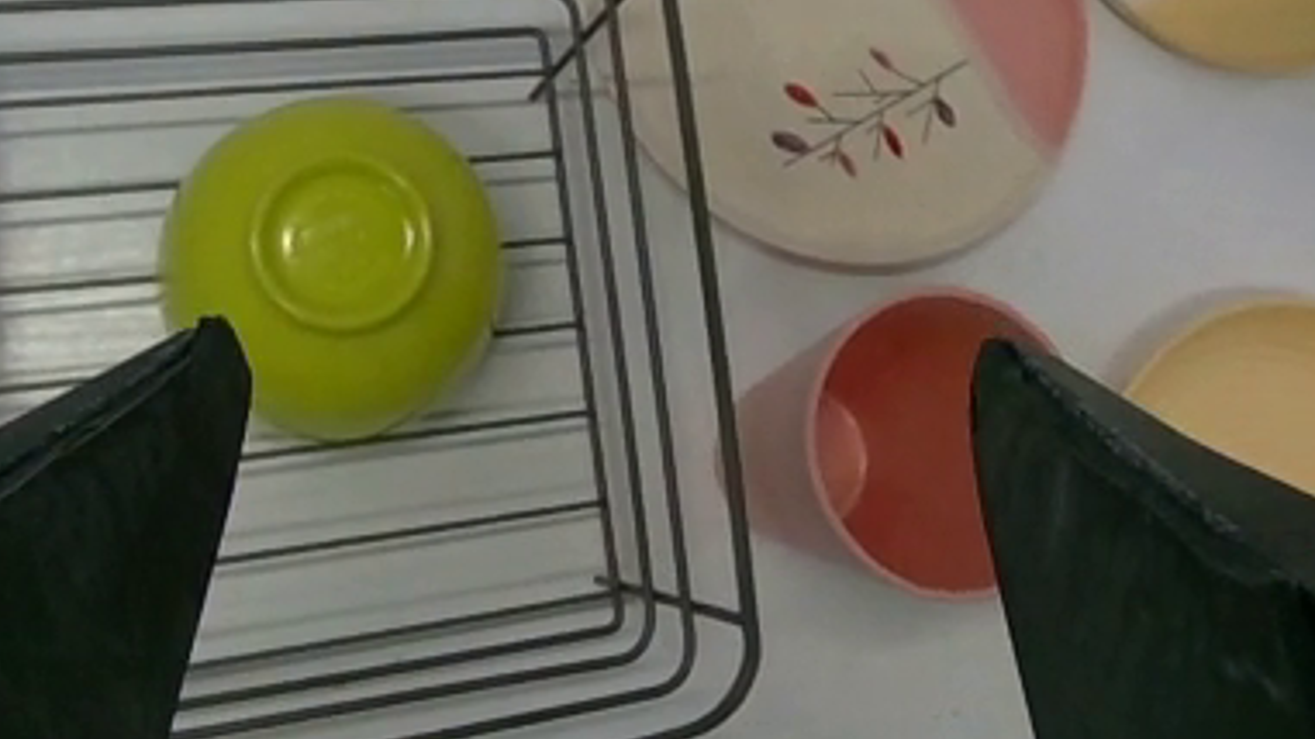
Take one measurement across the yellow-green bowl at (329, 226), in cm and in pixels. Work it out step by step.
True size ≈ 10.0 cm
Edge pixels: (218, 144), (455, 381)
Apparent size = sqrt((455 - 218)^2 + (381 - 144)^2) = 335 px
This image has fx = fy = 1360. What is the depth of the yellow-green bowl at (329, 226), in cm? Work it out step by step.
Distance = focal length * true size / apparent size = 1360 * 10.0 / 335 = 40.6 cm
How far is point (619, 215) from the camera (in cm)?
49.4
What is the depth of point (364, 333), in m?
0.390
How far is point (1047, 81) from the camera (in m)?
0.554
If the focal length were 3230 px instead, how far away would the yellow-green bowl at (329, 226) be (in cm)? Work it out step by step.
Distance = focal length * true size / apparent size = 3230 * 10.0 / 335 = 96.4 cm
